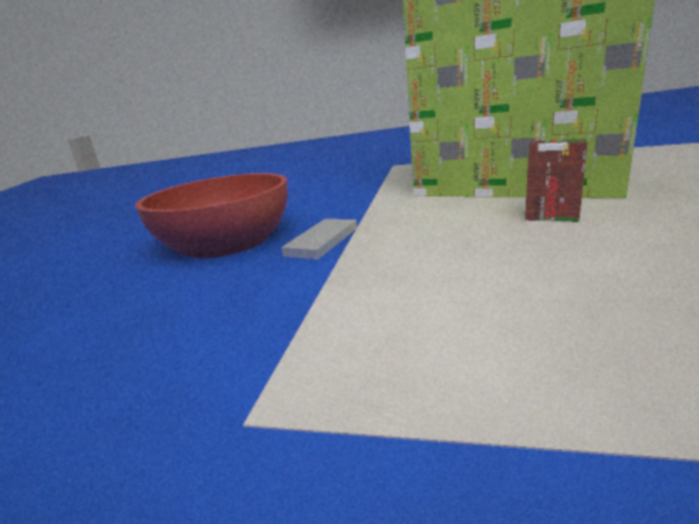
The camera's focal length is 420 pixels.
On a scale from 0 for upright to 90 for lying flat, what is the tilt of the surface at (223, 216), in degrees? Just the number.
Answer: 7
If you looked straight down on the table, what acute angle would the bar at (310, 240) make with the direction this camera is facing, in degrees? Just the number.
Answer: 28
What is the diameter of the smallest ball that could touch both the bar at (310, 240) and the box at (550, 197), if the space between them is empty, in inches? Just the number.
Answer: 4.7
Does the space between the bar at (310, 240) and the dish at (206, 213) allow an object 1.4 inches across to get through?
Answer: no
